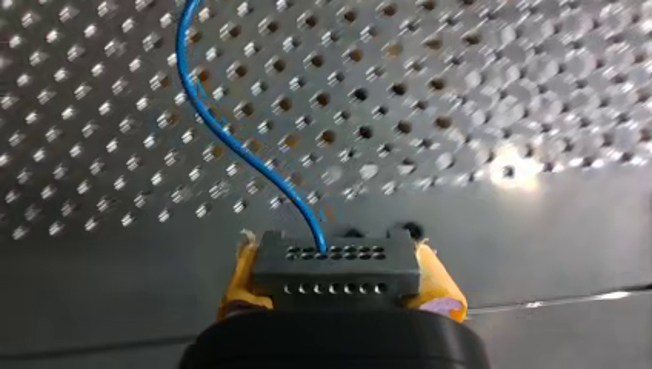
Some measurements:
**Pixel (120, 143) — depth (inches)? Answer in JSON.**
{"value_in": 9.6}

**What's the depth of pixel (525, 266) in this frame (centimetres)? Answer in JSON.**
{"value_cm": 24.3}

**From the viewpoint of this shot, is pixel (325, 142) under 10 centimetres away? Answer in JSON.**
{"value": false}

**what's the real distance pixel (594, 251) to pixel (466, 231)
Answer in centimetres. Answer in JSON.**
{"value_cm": 6.7}

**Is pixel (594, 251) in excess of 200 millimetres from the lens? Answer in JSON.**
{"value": true}

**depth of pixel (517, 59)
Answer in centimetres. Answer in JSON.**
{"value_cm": 23.4}

